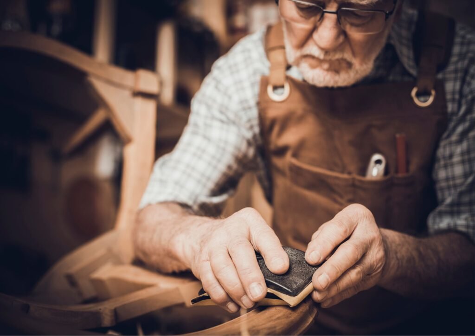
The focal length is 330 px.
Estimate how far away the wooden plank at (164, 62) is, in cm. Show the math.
Opposite edges: (167, 20), (167, 105)
Real span ≈ 37.8 cm
Span in pixels = 105 − 20 = 85 px
Distance = focal length × real span ÷ span in pixels = 330 × 37.8 ÷ 85 = 146.8 cm
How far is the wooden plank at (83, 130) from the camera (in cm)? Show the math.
Opposite edges: (106, 110), (63, 155)
Real span ≈ 30.6 cm
Span in pixels = √((106 − 63)² + (155 − 110)²) = 62 px
Distance = focal length × real span ÷ span in pixels = 330 × 30.6 ÷ 62 = 162.9 cm
